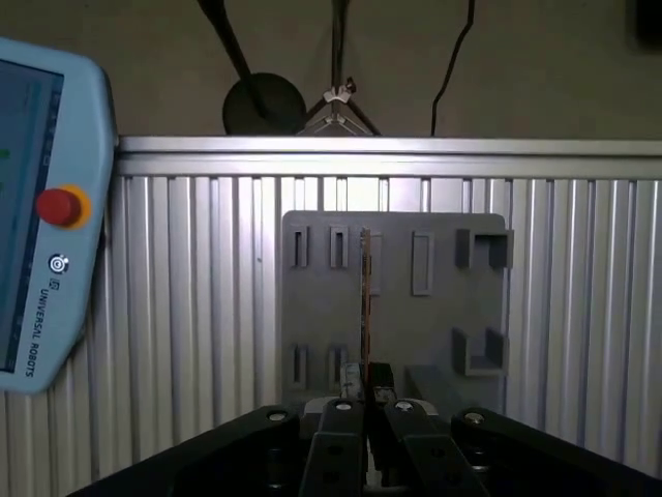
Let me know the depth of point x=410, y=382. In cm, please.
38.4
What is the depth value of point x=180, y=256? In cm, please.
38.4
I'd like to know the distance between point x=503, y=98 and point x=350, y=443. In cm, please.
135.4
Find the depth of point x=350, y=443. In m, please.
0.089
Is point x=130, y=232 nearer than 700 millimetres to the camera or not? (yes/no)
yes
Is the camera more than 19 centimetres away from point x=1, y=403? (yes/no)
yes
